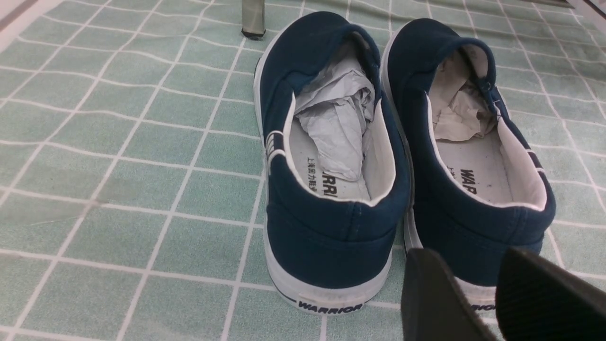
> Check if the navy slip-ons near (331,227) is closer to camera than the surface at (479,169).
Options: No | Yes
Yes
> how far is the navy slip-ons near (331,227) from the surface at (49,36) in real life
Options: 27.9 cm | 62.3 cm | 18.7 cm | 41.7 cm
27.9 cm
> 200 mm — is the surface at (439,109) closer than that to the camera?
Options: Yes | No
No
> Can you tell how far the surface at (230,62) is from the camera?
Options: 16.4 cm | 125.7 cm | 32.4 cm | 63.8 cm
32.4 cm
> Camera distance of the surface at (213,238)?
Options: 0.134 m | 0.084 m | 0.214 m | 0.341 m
0.214 m
